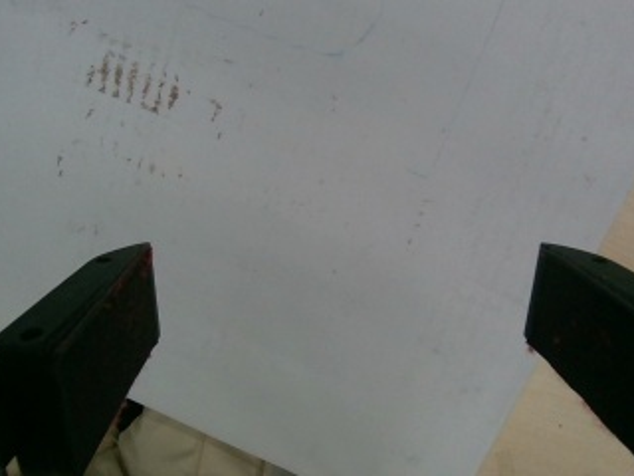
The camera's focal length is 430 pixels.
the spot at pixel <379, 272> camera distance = 12.5 inches
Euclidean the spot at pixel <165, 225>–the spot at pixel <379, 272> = 6.6 inches
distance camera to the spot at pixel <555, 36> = 11.1 inches
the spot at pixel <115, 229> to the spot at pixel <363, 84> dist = 8.6 inches
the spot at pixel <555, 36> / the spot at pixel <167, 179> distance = 11.2 inches
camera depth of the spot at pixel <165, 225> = 12.9 inches
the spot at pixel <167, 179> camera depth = 12.7 inches
